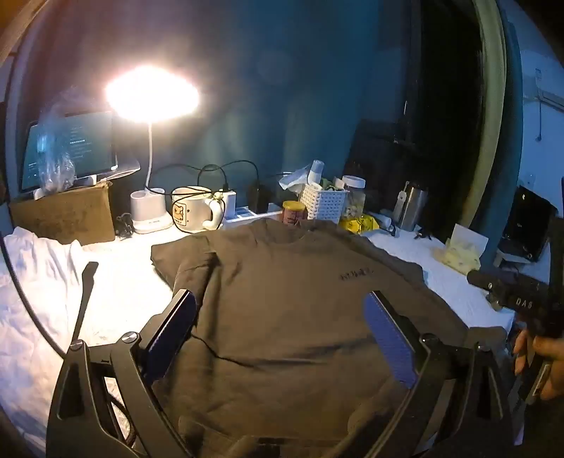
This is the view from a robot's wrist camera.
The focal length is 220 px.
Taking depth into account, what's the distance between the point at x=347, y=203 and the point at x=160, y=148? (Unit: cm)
48.9 cm
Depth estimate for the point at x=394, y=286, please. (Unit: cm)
36.3 cm
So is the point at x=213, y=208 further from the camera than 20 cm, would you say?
Yes
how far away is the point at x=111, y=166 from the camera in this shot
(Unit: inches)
12.7 in
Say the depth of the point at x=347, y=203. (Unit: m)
0.553 m
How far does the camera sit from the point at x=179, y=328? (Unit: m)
0.086 m
